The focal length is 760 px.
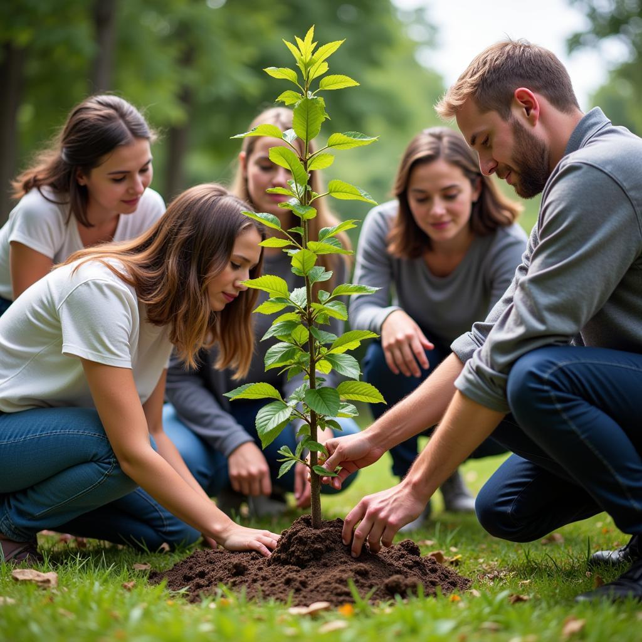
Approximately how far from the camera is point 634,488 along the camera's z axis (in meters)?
2.37

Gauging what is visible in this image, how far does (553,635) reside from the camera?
2.03 metres

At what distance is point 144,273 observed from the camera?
3.14 m

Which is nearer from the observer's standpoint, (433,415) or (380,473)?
(433,415)

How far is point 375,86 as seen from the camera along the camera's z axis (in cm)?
1574

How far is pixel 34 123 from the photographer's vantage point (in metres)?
12.4

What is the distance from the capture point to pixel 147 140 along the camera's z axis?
4.13 metres

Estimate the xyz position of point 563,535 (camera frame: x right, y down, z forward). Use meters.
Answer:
(1.28, 1.13, 4.04)

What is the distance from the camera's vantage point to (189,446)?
411 cm

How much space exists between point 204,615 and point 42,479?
1.27 metres

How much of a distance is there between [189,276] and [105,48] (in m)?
7.67

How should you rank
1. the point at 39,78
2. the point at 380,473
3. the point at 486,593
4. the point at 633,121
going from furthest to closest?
1. the point at 633,121
2. the point at 39,78
3. the point at 380,473
4. the point at 486,593

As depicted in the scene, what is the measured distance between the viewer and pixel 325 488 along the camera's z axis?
4305mm

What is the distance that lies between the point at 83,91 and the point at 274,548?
10.3m

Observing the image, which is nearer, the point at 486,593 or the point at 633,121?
the point at 486,593

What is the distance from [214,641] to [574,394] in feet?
4.36

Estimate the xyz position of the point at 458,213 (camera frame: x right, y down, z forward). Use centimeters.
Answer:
(78, -61, 431)

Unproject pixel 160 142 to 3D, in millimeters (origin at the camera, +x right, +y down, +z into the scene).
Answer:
(-1004, -1121, 4793)

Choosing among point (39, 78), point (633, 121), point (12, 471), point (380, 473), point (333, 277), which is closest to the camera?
point (12, 471)

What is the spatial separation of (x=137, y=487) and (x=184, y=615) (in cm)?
127

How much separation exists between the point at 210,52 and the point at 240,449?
364 inches

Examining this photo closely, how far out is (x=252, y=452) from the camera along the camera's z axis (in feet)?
13.2

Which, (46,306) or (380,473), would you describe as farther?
(380,473)
